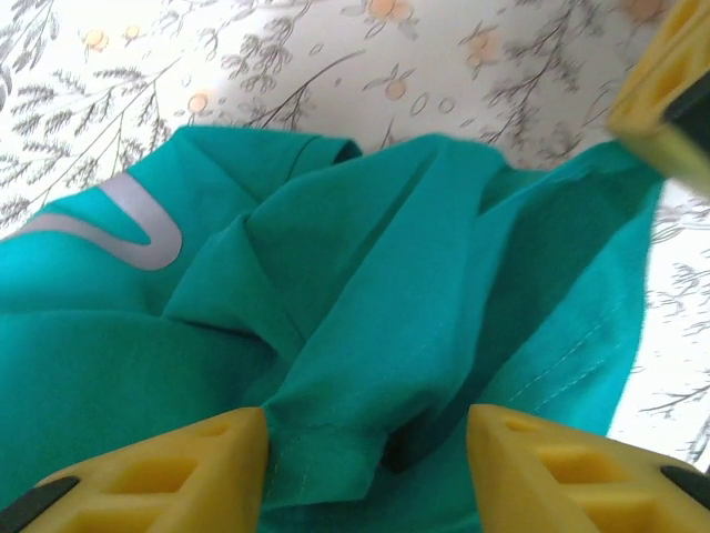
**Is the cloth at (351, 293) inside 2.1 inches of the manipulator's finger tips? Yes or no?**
Yes.

